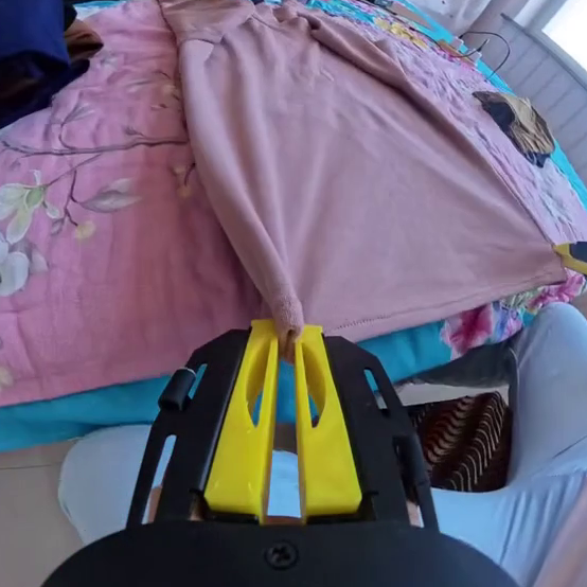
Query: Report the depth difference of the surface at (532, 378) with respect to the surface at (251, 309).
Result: 11.4 cm
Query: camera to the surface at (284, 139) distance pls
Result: 31.4 cm
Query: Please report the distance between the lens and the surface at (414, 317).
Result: 29.2 cm
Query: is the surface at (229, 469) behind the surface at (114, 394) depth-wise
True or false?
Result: False
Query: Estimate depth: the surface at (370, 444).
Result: 7.0 cm
